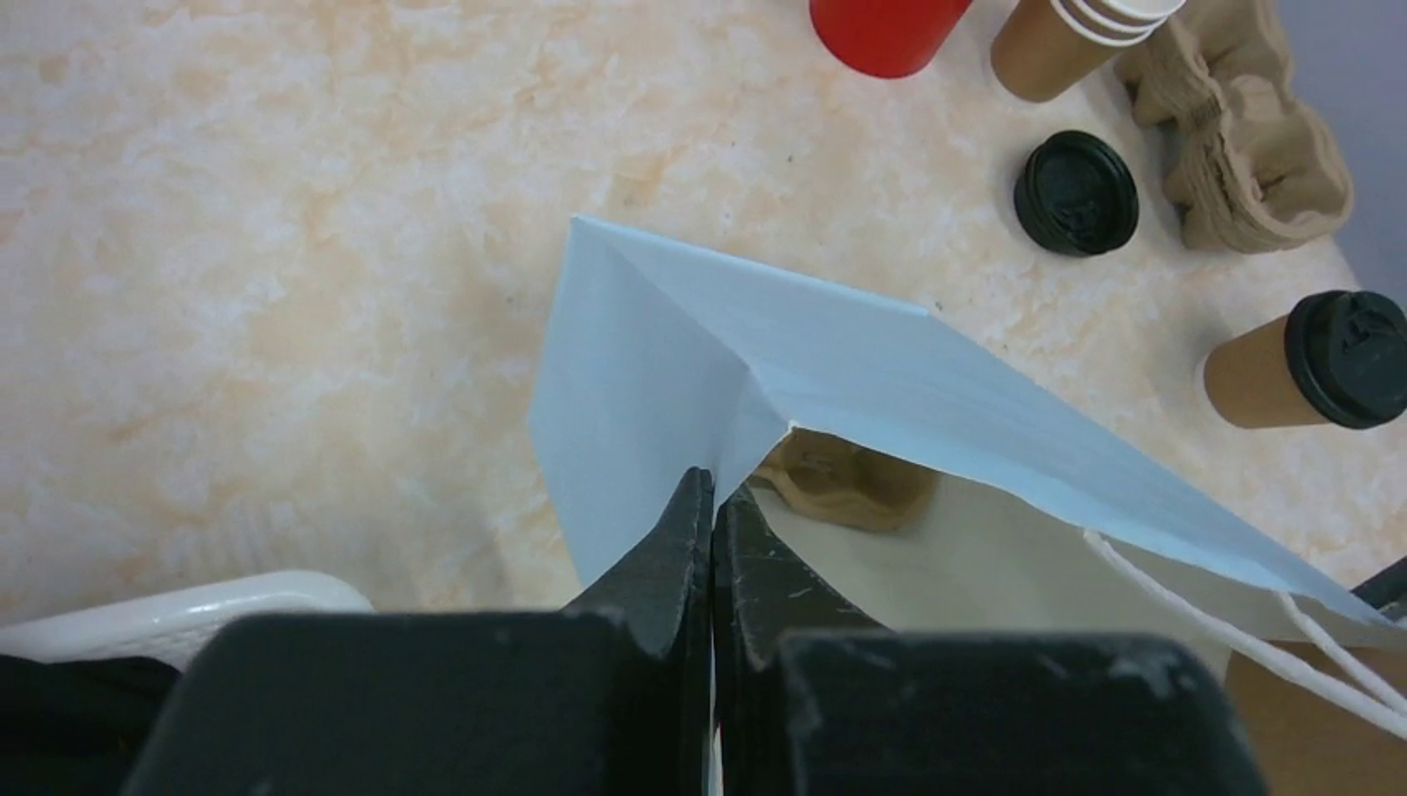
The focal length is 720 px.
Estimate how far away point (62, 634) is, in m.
0.265
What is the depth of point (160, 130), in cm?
41.4
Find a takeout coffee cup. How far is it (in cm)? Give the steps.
Pixel: (1311, 372)
Opposite edges: (1303, 299), (1303, 425)
Span in the image = 425 - 299 = 126 px
Actual span ~ 8.1 cm
Depth = focal length * actual span / span in the image = 720 * 8.1 / 126 = 46.3 cm
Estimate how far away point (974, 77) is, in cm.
55.2
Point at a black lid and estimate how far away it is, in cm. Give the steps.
Pixel: (1346, 327)
Opposite edges: (1346, 292), (1346, 427)
Span in the image = 427 - 292 = 135 px
Actual span ~ 8.4 cm
Depth = focal length * actual span / span in the image = 720 * 8.4 / 135 = 44.8 cm
